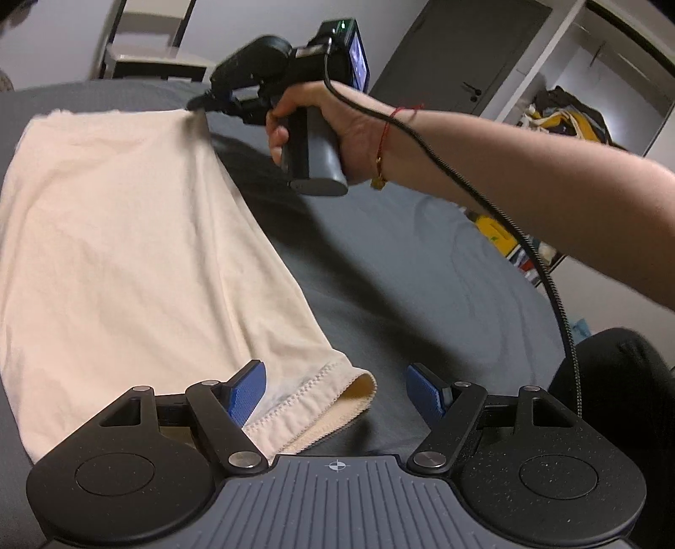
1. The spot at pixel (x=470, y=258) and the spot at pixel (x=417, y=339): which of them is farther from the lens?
The spot at pixel (x=470, y=258).
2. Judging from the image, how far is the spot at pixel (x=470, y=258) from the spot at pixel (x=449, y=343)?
257 millimeters.
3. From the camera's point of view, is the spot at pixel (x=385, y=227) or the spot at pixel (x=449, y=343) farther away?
The spot at pixel (x=385, y=227).
